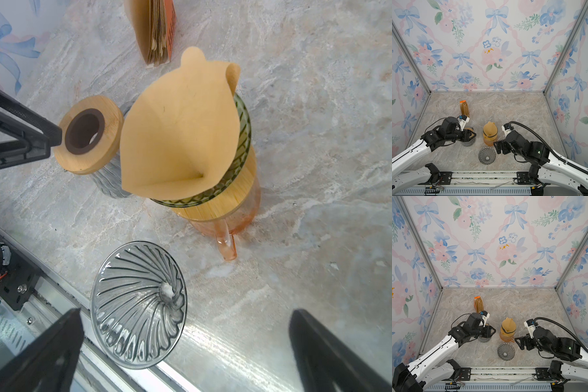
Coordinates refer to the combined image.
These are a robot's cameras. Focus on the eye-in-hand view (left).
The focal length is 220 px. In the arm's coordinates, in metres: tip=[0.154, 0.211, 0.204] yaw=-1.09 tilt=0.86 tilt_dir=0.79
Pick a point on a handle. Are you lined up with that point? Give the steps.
Handle: pixel (226, 244)
Going straight down, the gripper lands at: (238, 293)
Error right in the picture ≈ -0.010 m
Error up in the picture ≈ 0.054 m
Picture right, in the arm's axes = (cos(yaw), sin(yaw)) = (cos(-1.09), sin(-1.09)) = (0.462, -0.887)
Picture up, in the arm's axes = (-sin(yaw), cos(yaw)) = (0.887, 0.462)
Move = error right * picture right + error up * picture up = -0.010 * (0.462, -0.887) + 0.054 * (0.887, 0.462) = (0.043, 0.034) m
New position = tip + move = (0.154, 0.211) + (0.043, 0.034) = (0.197, 0.245) m
Length of the move = sqrt(0.043^2 + 0.034^2) = 0.055 m
Lined up (within 0.02 m)? 0.055 >= 0.02, so no
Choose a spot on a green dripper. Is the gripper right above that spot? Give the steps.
Green dripper: pixel (243, 136)
Going straight down, the gripper lands at: (238, 293)
Error right in the picture ≈ 0.031 m
Error up in the picture ≈ 0.096 m
Picture right, in the arm's axes = (cos(yaw), sin(yaw)) = (cos(-1.09), sin(-1.09)) = (0.462, -0.887)
Picture up, in the arm's axes = (-sin(yaw), cos(yaw)) = (0.887, 0.462)
Move = error right * picture right + error up * picture up = 0.031 * (0.462, -0.887) + 0.096 * (0.887, 0.462) = (0.099, 0.017) m
New position = tip + move = (0.154, 0.211) + (0.099, 0.017) = (0.253, 0.228) m
Length of the move = sqrt(0.099^2 + 0.017^2) = 0.100 m
Lined up (within 0.02 m)? 0.100 >= 0.02, so no
